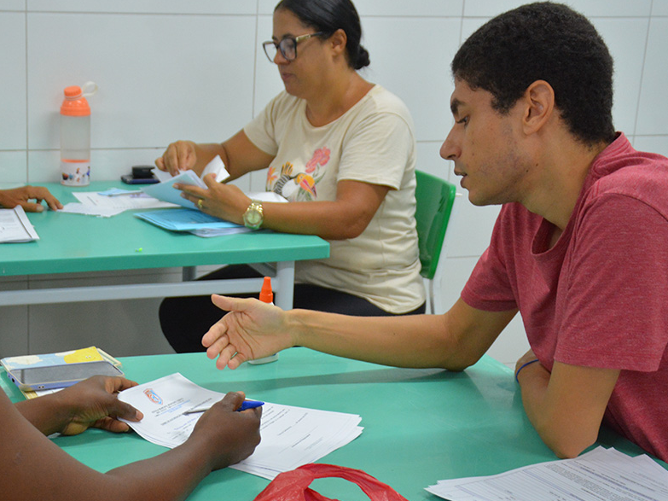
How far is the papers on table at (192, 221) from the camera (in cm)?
250.4
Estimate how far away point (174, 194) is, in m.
2.635
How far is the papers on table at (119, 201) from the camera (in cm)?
275.2
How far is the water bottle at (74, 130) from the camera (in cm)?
298.8
